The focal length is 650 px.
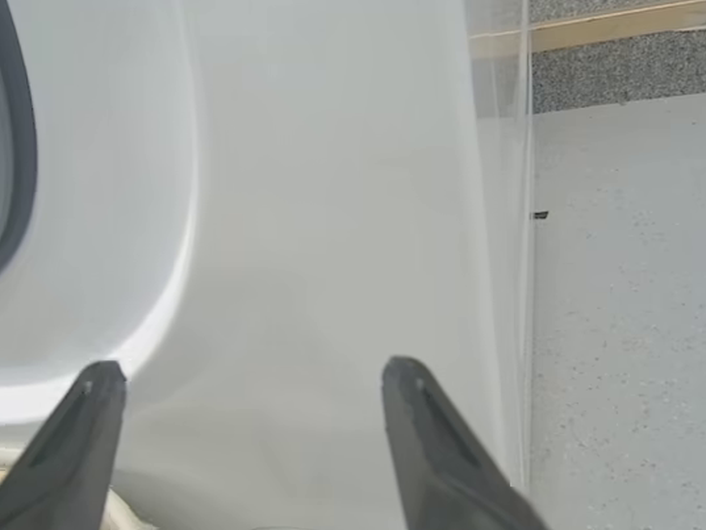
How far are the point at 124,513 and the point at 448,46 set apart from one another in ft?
0.89

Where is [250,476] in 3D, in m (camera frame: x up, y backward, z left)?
(-0.108, -0.320, 0.052)

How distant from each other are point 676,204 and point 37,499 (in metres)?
0.72

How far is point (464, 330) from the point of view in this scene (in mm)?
218

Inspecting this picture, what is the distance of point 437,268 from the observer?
202 mm

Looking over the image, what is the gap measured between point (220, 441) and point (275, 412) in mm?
47

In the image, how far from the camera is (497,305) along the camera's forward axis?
22.0 centimetres

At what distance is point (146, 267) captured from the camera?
25.0cm

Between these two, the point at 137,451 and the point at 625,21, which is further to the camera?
the point at 625,21

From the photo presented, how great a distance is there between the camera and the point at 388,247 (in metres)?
0.20

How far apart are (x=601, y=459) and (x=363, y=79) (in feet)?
1.44

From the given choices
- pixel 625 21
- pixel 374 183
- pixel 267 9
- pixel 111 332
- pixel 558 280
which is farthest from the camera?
pixel 625 21

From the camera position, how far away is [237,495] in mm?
337

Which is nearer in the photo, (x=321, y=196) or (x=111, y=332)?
(x=321, y=196)

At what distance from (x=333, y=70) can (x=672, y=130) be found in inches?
28.40

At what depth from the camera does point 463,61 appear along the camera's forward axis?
6.24 inches

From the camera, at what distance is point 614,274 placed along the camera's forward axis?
0.64m

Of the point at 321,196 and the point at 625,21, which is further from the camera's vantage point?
the point at 625,21

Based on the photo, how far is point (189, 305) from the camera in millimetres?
234

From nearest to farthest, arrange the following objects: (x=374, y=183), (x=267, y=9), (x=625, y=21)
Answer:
1. (x=267, y=9)
2. (x=374, y=183)
3. (x=625, y=21)

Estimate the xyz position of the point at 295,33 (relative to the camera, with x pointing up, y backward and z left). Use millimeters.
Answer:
(56, -156, 14)

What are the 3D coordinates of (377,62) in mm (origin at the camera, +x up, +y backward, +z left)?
(49, -159, -5)

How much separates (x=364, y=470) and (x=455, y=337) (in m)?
0.10
